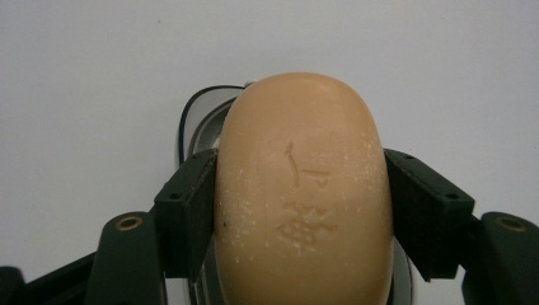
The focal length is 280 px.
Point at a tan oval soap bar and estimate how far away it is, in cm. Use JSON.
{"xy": [304, 230], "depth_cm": 6.9}
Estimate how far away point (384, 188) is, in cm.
7.9
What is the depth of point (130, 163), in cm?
17.1
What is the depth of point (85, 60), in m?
0.204
